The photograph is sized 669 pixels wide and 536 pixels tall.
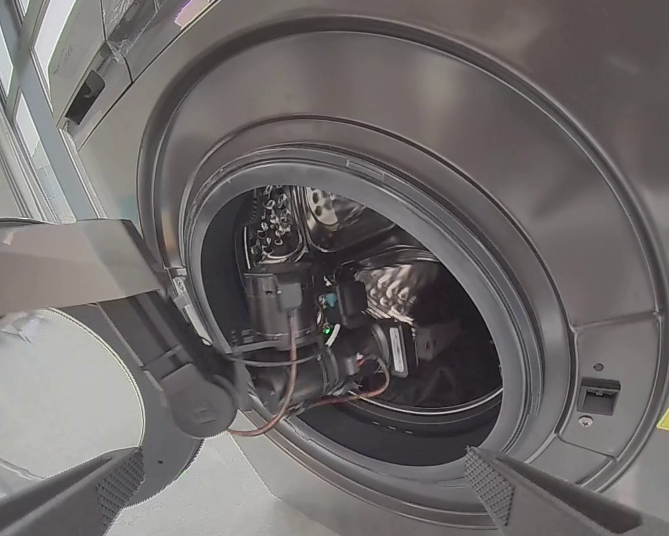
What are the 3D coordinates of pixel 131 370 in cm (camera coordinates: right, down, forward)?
(-22.9, 11.8, 34.1)

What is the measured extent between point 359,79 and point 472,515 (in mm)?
360

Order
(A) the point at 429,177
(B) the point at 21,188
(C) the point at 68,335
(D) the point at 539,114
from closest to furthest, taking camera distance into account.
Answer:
(D) the point at 539,114 → (A) the point at 429,177 → (C) the point at 68,335 → (B) the point at 21,188

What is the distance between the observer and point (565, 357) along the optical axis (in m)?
0.16

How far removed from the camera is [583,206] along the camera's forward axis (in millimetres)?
124

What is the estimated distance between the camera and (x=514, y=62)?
110 millimetres

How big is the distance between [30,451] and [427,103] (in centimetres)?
55.2

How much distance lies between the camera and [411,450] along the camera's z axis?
314mm

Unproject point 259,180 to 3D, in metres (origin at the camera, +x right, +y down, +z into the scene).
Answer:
(-0.047, -0.057, 0.214)

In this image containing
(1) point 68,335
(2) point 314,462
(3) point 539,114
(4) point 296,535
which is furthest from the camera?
(4) point 296,535

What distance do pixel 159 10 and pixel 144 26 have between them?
2.1cm

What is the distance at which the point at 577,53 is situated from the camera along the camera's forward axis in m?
0.10

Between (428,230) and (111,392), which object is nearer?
(428,230)

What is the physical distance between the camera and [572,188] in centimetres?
12.4

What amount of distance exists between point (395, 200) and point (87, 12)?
0.30 meters

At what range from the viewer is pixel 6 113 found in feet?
7.39

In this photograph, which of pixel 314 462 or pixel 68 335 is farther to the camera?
pixel 314 462

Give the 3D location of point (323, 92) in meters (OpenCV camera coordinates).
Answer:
(-0.004, -0.088, 0.162)

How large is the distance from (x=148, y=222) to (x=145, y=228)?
1.4 centimetres

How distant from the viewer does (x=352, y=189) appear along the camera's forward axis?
0.597 ft

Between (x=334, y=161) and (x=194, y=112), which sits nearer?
(x=334, y=161)

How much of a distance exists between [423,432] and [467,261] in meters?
0.24

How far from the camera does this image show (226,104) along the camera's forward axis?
19.7 cm
